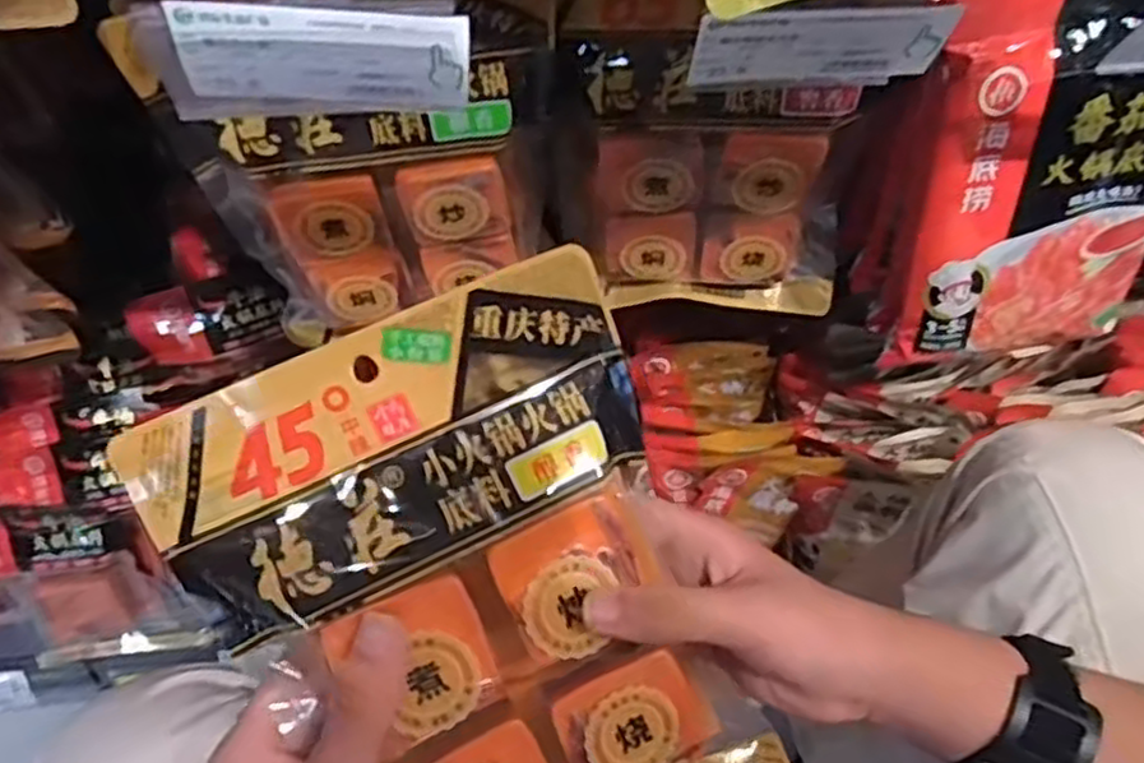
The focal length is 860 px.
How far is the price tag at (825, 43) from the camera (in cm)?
32.0
